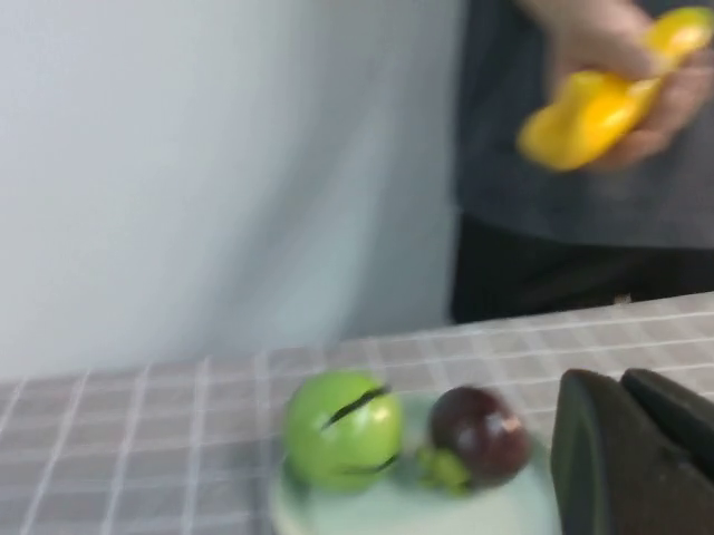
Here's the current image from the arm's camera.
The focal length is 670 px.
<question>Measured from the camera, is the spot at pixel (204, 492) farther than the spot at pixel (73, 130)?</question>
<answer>no</answer>
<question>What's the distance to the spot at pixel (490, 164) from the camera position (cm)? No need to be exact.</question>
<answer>65</answer>
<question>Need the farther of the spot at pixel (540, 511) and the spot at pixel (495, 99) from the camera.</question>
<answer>spot at pixel (495, 99)</answer>
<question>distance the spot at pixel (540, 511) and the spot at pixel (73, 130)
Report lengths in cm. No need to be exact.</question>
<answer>50</answer>
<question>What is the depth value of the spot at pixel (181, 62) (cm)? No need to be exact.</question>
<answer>61</answer>
